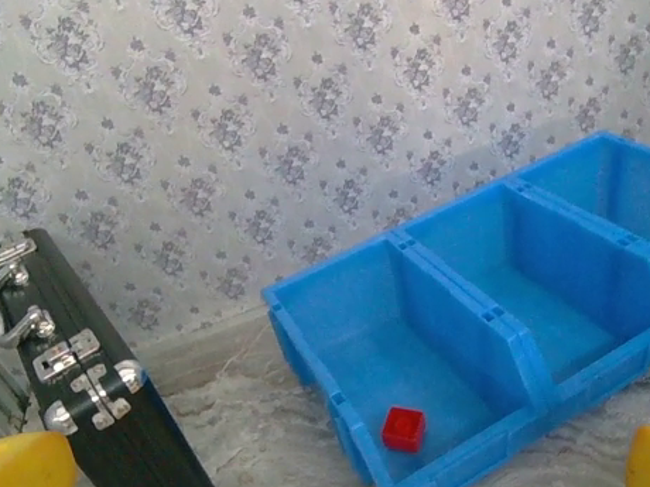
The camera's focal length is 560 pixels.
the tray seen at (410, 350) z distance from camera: 59.1 centimetres
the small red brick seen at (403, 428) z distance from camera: 49.0 centimetres
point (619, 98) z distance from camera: 74.1 centimetres
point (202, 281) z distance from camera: 70.4 centimetres
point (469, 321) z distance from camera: 48.1 centimetres
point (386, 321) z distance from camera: 62.8 centimetres
